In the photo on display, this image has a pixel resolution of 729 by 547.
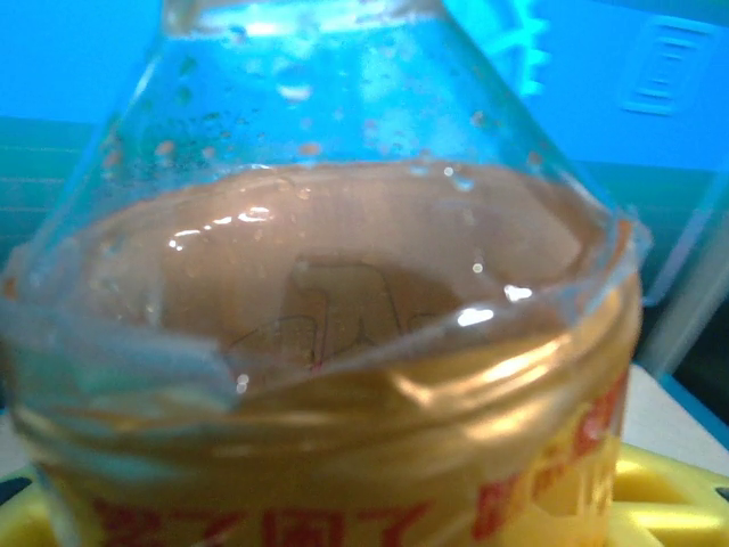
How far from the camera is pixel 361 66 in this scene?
1.122 ft

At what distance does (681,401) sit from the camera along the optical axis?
829 millimetres

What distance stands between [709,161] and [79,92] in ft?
2.832

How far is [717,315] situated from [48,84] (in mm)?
1064

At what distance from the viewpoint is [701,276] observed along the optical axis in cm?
80.5

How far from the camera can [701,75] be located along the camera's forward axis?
60.4 cm

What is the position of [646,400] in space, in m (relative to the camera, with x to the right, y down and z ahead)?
(0.519, 0.235, 0.808)

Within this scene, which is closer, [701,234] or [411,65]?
[411,65]

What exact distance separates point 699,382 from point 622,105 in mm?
576

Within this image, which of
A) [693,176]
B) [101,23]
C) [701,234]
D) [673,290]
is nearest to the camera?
[101,23]

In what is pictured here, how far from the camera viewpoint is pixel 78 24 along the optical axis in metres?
0.422

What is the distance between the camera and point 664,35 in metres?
0.564

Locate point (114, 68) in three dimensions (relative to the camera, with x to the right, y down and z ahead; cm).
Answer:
(-25.4, -20.7, 44.6)

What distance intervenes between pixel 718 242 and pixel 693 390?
0.293 m

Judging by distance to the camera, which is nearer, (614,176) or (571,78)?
(571,78)

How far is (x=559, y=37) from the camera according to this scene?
534mm

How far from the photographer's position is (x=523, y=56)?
53.7 centimetres

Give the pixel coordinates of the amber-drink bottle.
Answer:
[320,343]
